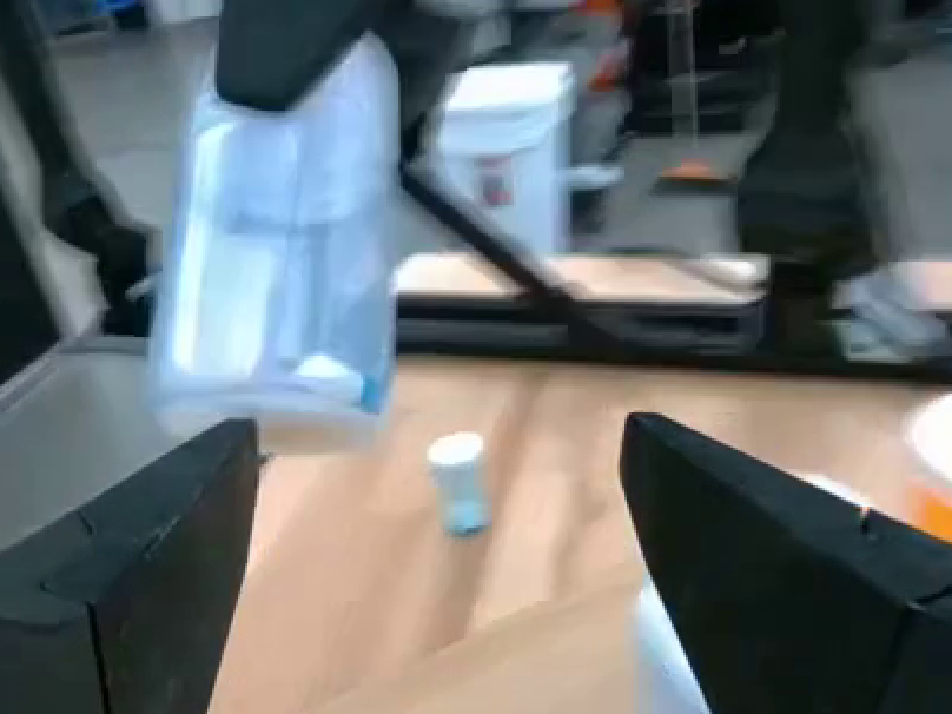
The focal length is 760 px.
Pointing the fingers straight at the white bottle near x=274, y=324 calls for a shift of 21 millimetres to the left and 22 millimetres up.
The distance between the camera and the white bottle near x=274, y=324 comes out to 92 millimetres.
